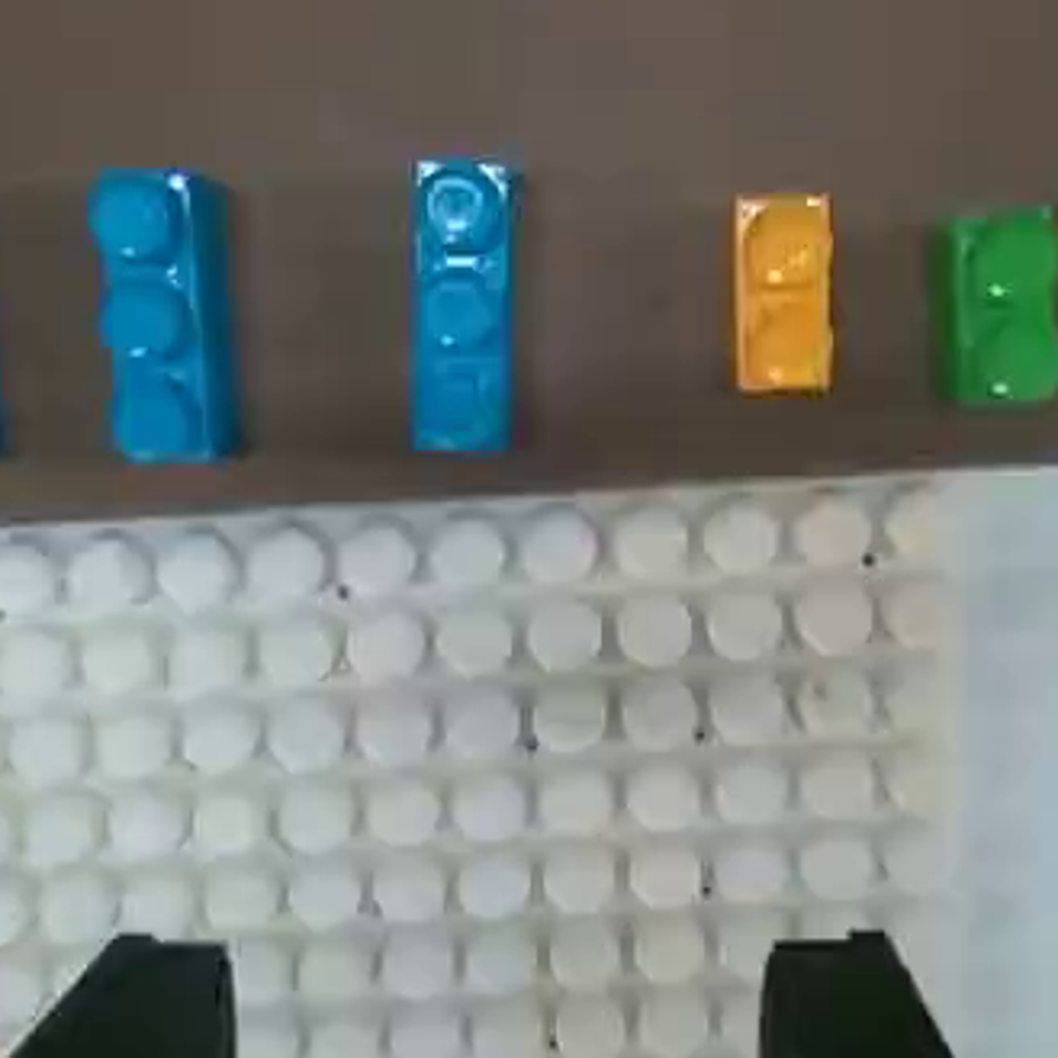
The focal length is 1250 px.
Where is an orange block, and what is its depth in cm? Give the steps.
Position in the image: (779, 229)
Opposite edges: (783, 197), (783, 390)
Apparent size = 390 − 197 = 193 px
Actual size ≈ 6.0 cm
Distance = focal length × actual size ÷ apparent size = 1250 × 6.0 ÷ 193 = 38.9 cm
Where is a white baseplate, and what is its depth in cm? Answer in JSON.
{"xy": [500, 776], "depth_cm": 45.0}
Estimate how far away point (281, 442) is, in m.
0.457
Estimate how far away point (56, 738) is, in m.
0.447
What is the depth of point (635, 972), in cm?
47.2
